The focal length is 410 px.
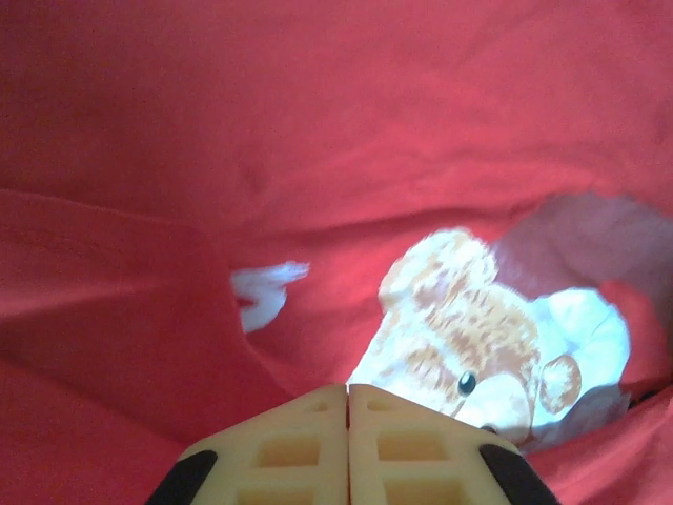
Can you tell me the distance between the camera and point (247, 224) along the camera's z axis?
131 millimetres

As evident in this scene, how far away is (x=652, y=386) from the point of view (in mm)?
215

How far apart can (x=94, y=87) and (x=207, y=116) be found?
30mm

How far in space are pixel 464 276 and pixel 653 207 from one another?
111mm

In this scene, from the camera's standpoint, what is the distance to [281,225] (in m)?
0.14

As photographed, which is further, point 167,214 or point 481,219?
point 481,219

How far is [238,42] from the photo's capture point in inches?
4.79

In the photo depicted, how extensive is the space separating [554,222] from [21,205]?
18.9 centimetres

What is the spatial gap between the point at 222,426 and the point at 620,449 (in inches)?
7.90

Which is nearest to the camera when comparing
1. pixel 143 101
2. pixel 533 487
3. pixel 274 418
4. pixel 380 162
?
pixel 533 487

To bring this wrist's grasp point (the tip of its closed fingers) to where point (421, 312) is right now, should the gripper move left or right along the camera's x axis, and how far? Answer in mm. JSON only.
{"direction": "right", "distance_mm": 29}

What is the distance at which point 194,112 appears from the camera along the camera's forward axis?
12.1 cm

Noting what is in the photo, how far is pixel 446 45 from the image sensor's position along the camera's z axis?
0.14m

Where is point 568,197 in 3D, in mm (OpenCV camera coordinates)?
(98, -24, 175)

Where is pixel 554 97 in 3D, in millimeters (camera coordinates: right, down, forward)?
(87, -63, 164)

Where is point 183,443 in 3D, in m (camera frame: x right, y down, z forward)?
(-0.050, 0.061, 0.131)

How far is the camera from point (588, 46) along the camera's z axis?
16.5 centimetres

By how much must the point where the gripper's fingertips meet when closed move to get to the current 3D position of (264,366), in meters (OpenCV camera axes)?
(-0.027, 0.003, 0.041)

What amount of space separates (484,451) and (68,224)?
4.56 inches

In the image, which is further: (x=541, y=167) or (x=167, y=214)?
(x=541, y=167)

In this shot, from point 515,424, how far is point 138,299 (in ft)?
0.54

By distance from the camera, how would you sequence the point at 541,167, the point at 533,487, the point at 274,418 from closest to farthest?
the point at 533,487 < the point at 274,418 < the point at 541,167

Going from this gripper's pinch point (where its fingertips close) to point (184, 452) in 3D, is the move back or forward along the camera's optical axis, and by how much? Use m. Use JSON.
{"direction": "back", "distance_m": 0.029}

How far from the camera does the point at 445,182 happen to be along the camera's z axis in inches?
6.04

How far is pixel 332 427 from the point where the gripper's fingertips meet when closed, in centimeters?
2.3

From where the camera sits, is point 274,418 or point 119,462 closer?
point 274,418

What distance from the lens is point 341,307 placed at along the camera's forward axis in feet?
0.48
